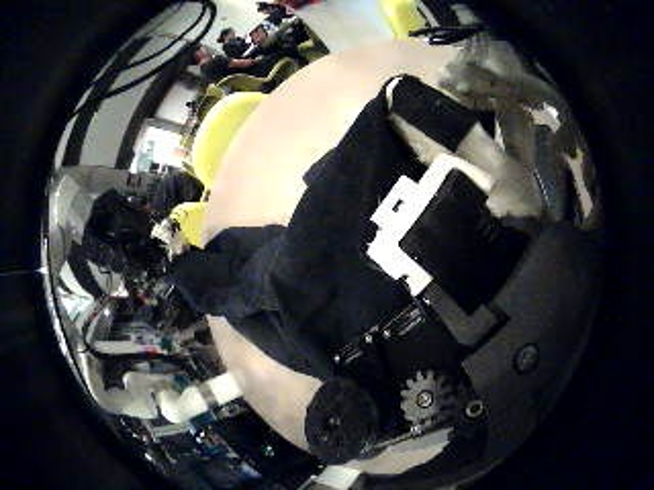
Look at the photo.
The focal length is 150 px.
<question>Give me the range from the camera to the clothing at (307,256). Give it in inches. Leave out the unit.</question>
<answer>4</answer>
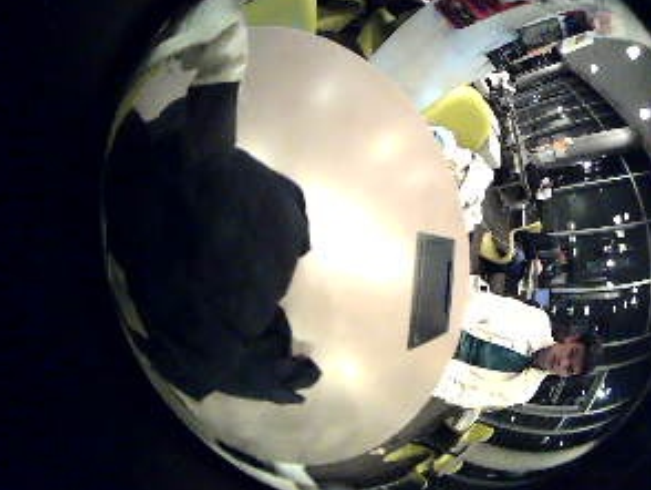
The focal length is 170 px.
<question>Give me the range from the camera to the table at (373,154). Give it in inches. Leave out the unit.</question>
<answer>9</answer>
